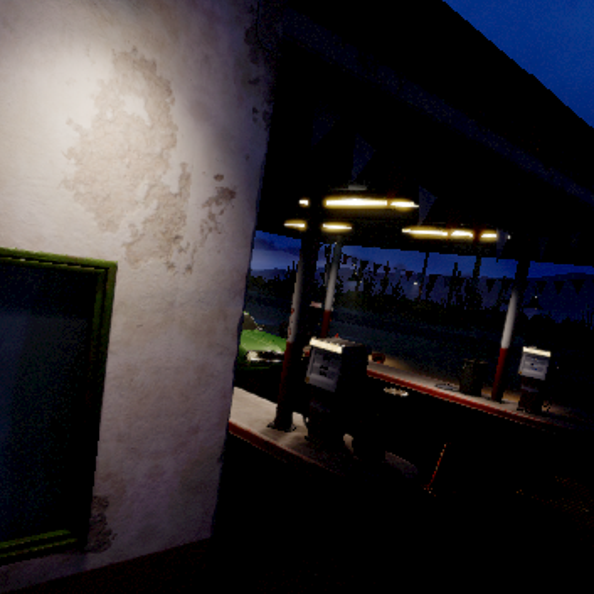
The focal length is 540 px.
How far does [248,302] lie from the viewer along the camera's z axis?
125 ft

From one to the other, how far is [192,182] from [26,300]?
1093 mm

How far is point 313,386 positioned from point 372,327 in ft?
76.6

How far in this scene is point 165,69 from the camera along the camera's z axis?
2918 mm

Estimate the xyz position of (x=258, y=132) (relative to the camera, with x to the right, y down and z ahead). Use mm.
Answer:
(-237, -988, 3366)

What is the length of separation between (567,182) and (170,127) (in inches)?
205

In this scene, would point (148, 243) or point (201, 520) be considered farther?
point (201, 520)

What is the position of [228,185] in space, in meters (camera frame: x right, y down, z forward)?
(-0.41, -0.65, 3.27)

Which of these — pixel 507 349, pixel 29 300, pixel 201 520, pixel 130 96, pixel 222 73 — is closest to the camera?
pixel 29 300

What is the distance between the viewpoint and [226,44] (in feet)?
10.3

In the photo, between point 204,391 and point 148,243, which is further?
point 204,391

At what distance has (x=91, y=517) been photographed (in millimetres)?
2922

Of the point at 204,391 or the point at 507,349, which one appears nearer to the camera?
the point at 204,391

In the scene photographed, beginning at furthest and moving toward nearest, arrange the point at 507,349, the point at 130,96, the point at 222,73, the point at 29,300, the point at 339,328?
1. the point at 339,328
2. the point at 507,349
3. the point at 222,73
4. the point at 130,96
5. the point at 29,300

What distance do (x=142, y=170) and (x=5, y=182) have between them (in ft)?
2.19

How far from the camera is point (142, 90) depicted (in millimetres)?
2846

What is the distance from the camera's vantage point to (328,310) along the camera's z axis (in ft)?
59.0

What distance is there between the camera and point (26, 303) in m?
2.62

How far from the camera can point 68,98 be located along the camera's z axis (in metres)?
2.61

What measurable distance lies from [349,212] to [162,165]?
10048 millimetres

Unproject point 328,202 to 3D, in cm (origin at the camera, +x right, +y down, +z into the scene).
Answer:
(63, -183, 1085)

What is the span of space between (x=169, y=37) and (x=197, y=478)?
2.55 m

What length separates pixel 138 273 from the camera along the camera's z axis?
2947mm
